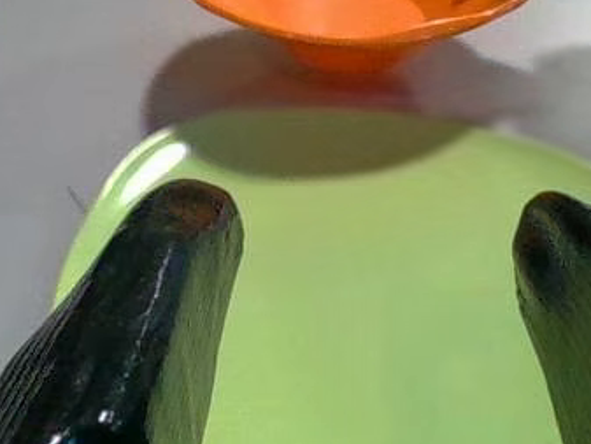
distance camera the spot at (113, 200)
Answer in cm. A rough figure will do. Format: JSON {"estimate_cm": 31}
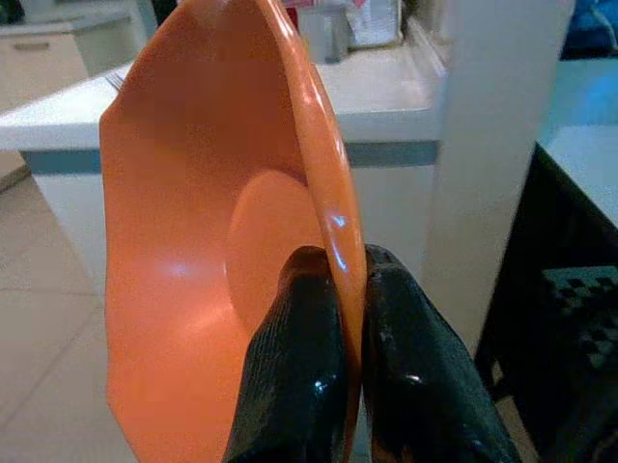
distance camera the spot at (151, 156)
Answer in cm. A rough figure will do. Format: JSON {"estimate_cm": 20}
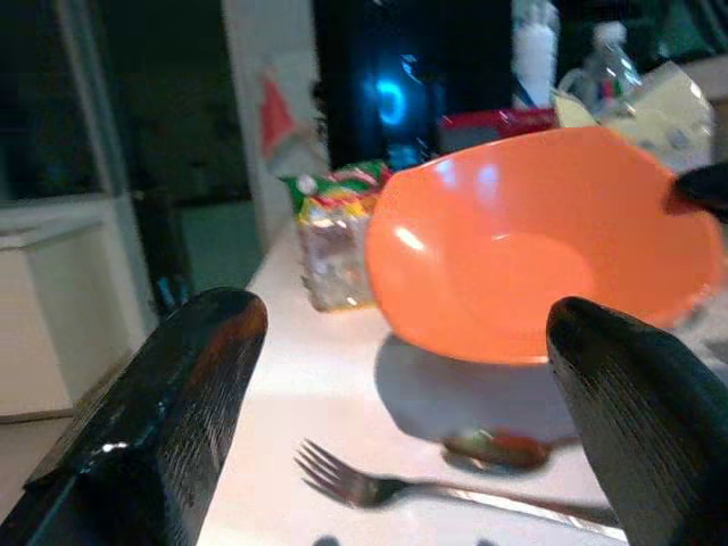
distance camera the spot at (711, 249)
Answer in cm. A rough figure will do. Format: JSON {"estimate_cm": 23}
